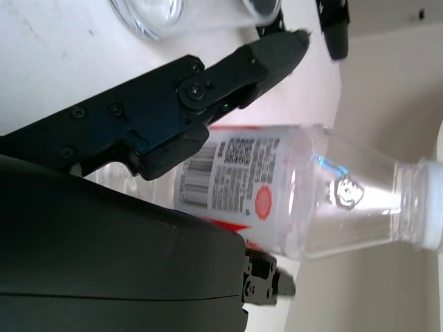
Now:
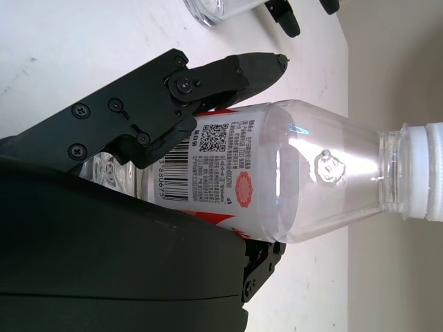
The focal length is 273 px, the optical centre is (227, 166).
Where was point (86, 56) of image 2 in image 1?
out of view
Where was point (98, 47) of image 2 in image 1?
out of view
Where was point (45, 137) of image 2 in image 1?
on the gripper
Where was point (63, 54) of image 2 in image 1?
out of view
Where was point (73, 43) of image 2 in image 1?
out of view
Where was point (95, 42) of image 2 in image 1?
out of view
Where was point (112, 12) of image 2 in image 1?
out of view
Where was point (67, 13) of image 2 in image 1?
out of view
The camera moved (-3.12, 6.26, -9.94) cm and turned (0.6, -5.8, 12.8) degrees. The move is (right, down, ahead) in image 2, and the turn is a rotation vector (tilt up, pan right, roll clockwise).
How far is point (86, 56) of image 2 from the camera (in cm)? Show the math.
Match in image 1: out of view, so can't triangulate
Estimated depth ≈ 16.9 cm
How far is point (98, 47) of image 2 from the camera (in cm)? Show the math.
Match in image 1: out of view, so can't triangulate
Estimated depth ≈ 17.6 cm
